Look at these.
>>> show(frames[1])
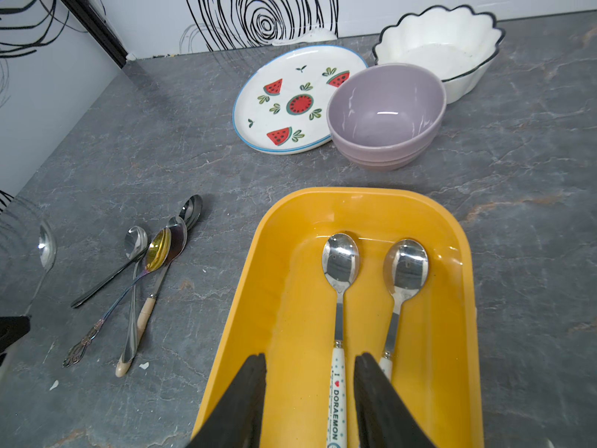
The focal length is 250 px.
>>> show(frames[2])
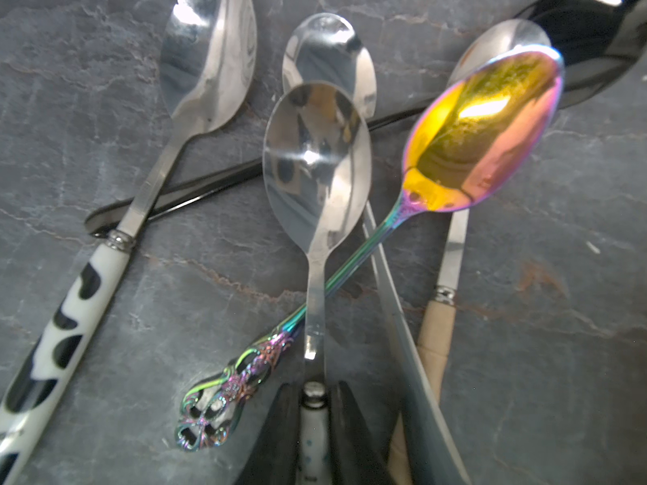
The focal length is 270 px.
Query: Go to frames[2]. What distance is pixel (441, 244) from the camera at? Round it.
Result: 11 centimeters
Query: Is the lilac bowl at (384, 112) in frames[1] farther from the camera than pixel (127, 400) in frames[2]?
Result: Yes
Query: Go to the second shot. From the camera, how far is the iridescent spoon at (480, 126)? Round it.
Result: 9 centimeters
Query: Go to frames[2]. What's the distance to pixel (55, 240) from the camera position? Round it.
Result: 10 centimeters
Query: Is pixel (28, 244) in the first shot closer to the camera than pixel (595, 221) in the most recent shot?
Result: No
